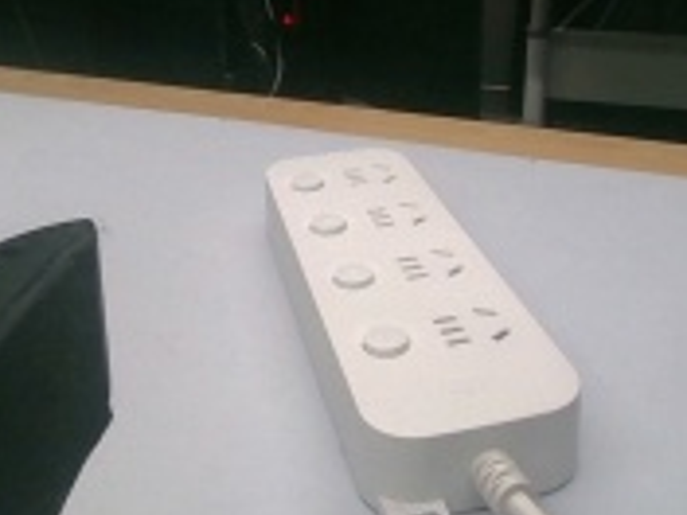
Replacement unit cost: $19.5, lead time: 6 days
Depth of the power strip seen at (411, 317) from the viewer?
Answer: roughly 28.7 centimeters
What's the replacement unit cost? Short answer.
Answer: $19.5
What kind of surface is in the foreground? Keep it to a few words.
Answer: pale flat tabletop
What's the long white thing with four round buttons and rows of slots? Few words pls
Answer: a power strip
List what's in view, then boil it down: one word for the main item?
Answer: Strip
